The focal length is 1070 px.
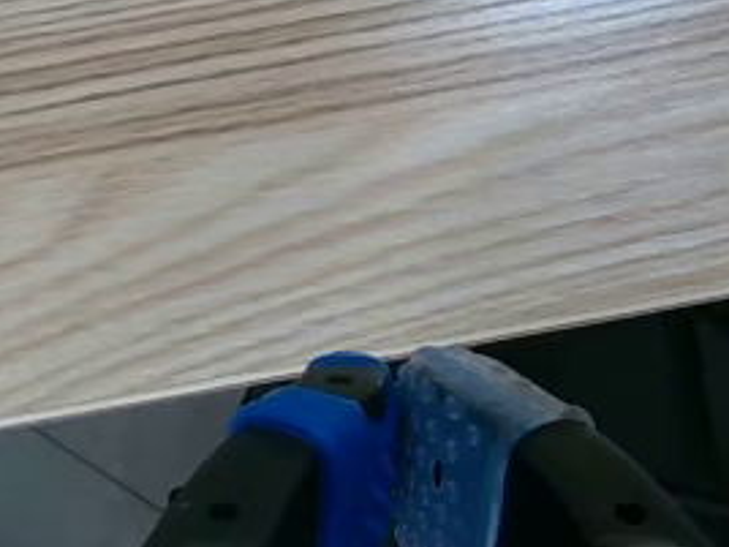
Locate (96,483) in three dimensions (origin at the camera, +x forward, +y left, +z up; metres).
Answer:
(0.875, 0.224, -0.175)

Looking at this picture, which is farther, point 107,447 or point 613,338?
point 107,447

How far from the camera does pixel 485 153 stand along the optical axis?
16.1 cm

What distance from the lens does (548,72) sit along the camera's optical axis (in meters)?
0.163

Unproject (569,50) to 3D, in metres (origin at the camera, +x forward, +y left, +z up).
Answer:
(0.163, -0.030, 0.033)

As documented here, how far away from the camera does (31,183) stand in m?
0.156

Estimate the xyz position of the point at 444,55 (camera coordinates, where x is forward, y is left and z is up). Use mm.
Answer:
(162, -12, 32)

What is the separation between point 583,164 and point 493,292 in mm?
23

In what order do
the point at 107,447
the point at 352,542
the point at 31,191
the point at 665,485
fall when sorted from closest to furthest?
the point at 352,542 → the point at 31,191 → the point at 665,485 → the point at 107,447

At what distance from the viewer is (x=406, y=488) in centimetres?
12.5

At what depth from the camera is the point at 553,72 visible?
0.534ft

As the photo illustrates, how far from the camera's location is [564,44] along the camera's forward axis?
0.163 m

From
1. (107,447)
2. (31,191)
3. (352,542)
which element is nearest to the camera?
(352,542)

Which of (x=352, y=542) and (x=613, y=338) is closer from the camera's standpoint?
(x=352, y=542)

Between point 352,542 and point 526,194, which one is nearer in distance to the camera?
point 352,542

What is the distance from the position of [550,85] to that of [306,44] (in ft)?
0.121

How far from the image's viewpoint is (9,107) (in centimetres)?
15.8

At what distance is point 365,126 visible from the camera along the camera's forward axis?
16.0cm

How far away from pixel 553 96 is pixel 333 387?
7.0cm

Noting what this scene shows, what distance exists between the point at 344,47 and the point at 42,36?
4.5 centimetres

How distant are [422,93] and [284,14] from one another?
0.078ft

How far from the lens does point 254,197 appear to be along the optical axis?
15.8 cm
